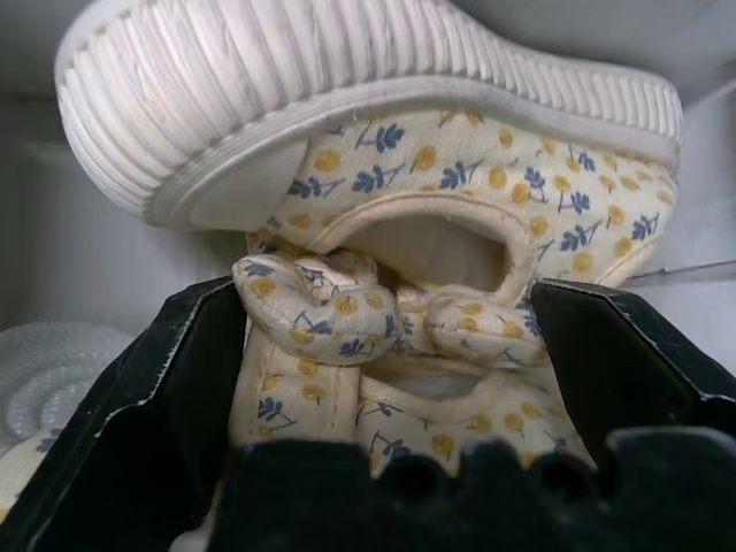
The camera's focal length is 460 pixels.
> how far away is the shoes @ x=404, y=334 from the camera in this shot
4 inches or so.
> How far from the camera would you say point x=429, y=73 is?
It's about 3 inches away.
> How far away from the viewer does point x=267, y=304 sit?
Looks like 3 inches.
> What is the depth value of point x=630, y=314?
Somewhere near 3 inches.
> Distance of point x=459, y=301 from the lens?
It's roughly 4 inches from the lens.
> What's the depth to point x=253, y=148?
Approximately 3 inches.
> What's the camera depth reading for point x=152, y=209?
3 inches or so.
